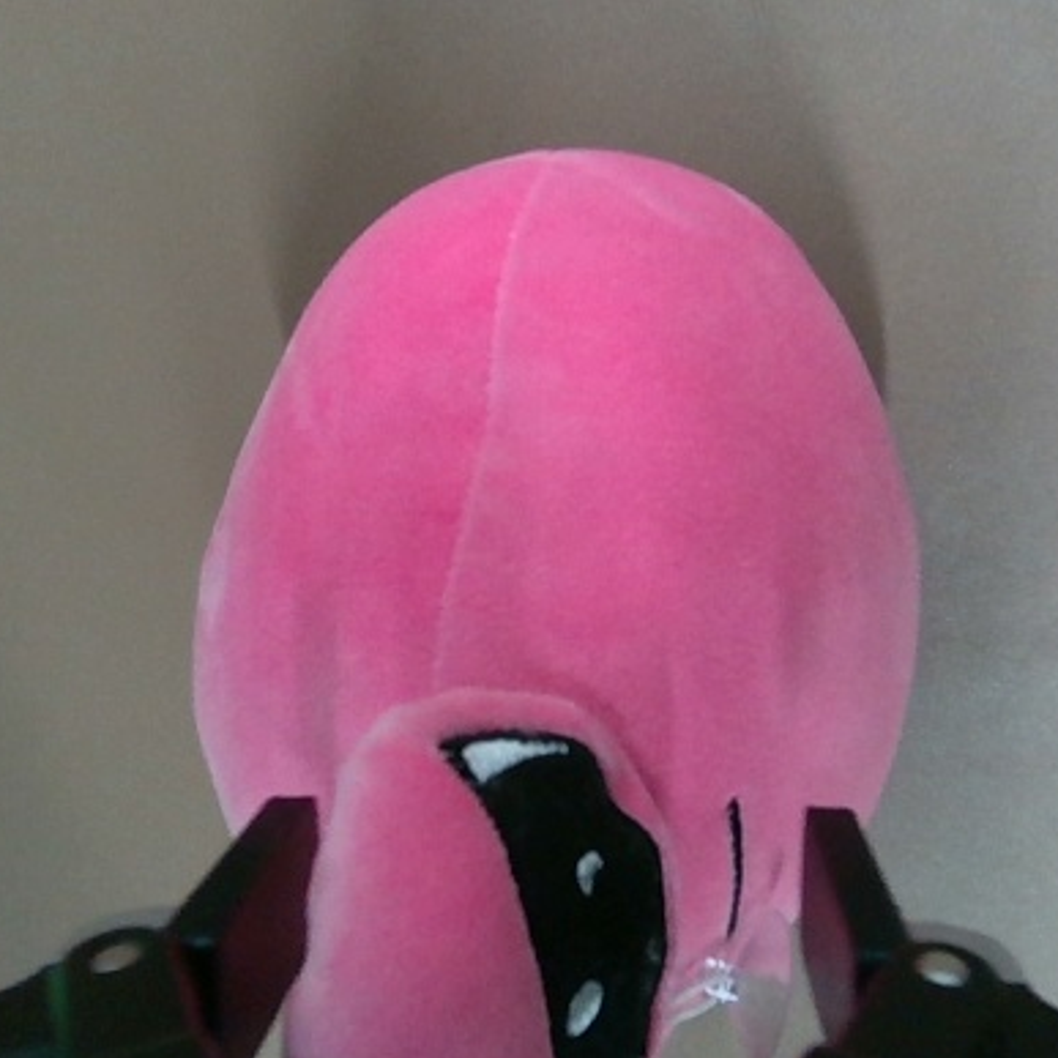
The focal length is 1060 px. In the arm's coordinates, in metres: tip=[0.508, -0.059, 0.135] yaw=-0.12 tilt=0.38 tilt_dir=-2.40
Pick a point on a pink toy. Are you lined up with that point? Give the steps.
Pink toy: pixel (559, 586)
Going straight down, the gripper lands at: (705, 557)
Gap right in the picture ≈ 0.004 m
Gap up in the picture ≈ 0.056 m (as if seen from straight overhead; perspective puts the point's pixel below the landing spot)
Picture right, in the arm's axes = (cos(yaw), sin(yaw)) = (cos(-0.12), sin(-0.12)) = (0.993, -0.120)
Picture up, in the arm's axes = (-sin(yaw), cos(yaw)) = (0.120, 0.993)
Move = gap right × picture right + gap up × picture up = 0.004 × (0.993, -0.120) + 0.056 × (0.120, 0.993) = (0.011, 0.055) m
Goal = tip + move = (0.508, -0.059) + (0.011, 0.055) = (0.519, -0.004) m
Distance to move = √(0.011² + 0.055²) = 0.056 m
Lined up (within 0.02 m)? 0.056 ≥ 0.02, so no
